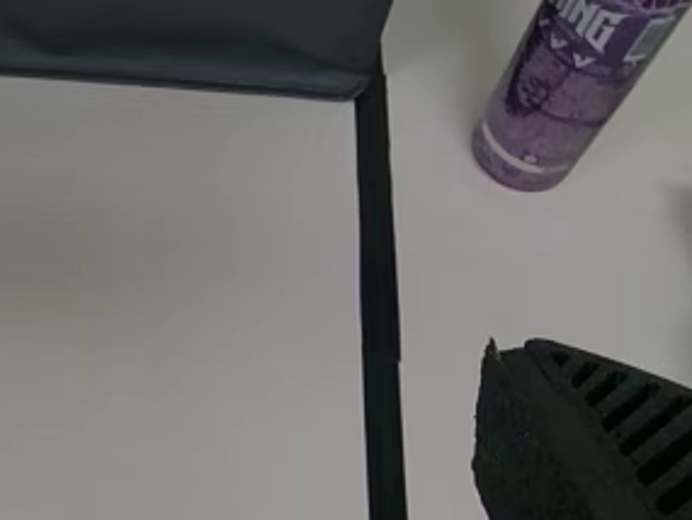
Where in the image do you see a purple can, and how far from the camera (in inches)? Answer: (586,47), 17.4 inches
